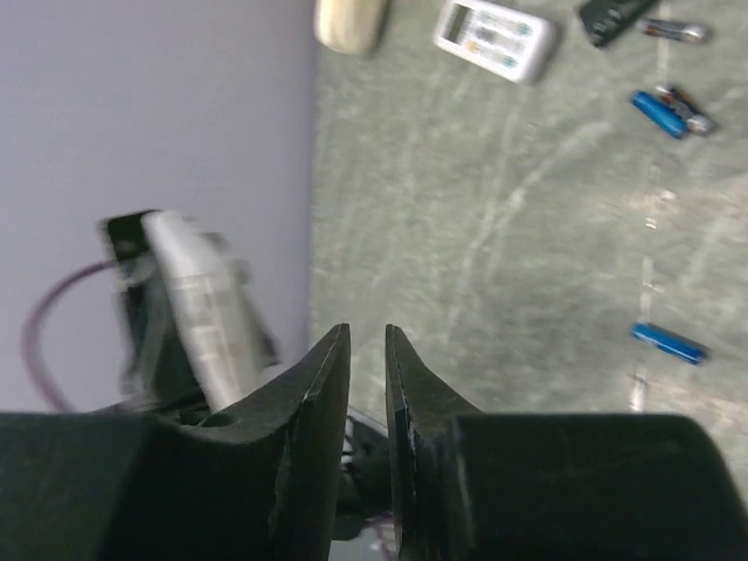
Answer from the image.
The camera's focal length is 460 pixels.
Query: If a printed copy of the photo were rotated by 180 degrees twice, where would the slim black remote near (605, 18) be, right or left?
Result: Right
Query: Should the operator aim the camera further right or left to push the remote control near (497, 37) out of the frame sooner?
Result: Left
Query: Does the remote control near (497, 37) lie within pixel columns 0 to width / 2?
Result: No
